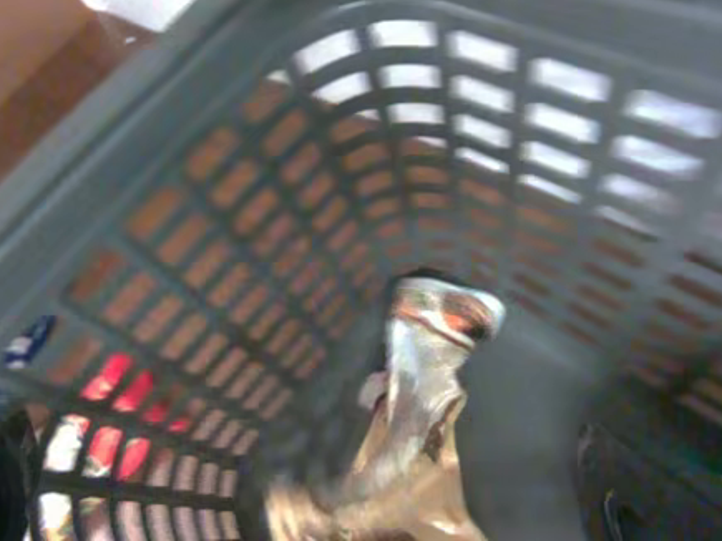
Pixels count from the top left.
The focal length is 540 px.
Operator: How far is it, along the gripper's heading, from the fingertips to the basket at (535, 120)?
Robot: About 14.5 cm.
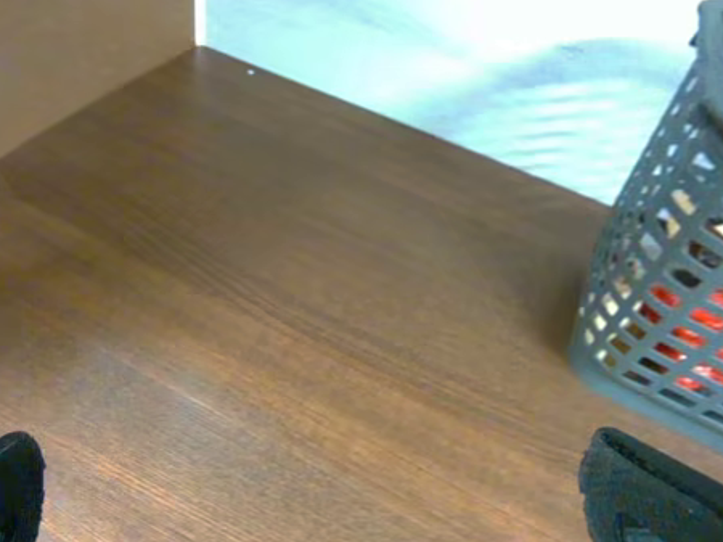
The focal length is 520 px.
Operator: How far is it, along the gripper's heading, from the fingertips to the basket at (709, 324)?
Robot: About 27.1 cm.
